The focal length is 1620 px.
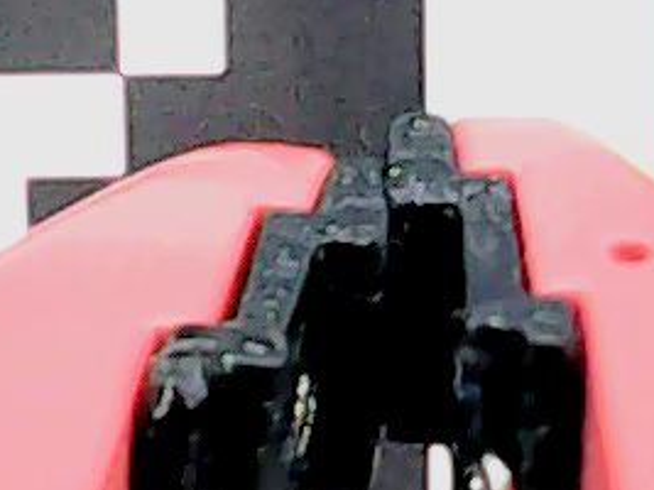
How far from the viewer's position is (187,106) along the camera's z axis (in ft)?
0.266

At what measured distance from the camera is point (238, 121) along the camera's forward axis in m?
0.081

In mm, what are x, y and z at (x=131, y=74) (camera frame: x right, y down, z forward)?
(-10, -9, 81)

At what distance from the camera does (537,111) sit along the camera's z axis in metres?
0.080

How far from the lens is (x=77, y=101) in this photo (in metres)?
0.081

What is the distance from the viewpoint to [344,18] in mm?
80

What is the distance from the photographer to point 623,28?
8.0 centimetres

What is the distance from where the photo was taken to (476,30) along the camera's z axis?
8.0cm

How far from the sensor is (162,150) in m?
0.081

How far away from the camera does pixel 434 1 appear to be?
0.262ft

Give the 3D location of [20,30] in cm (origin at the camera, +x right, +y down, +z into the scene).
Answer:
(-1.5, -1.1, 8.1)

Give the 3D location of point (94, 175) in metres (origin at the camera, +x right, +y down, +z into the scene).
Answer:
(-0.012, -0.004, 0.082)
